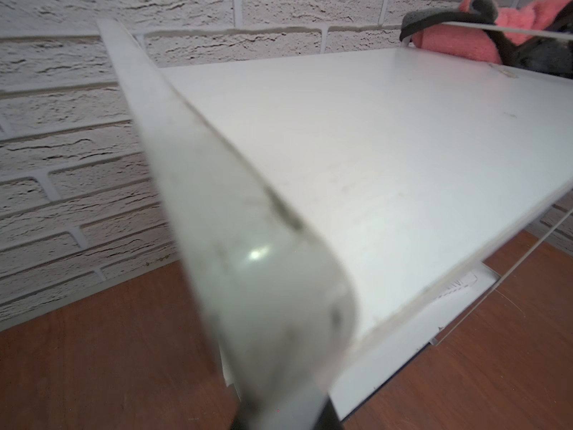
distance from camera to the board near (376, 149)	8.3 centimeters
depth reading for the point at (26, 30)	25.6 centimeters
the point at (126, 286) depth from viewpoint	43.6 centimeters
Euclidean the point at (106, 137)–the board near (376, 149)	39.2 centimeters
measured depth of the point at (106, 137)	34.1 centimeters
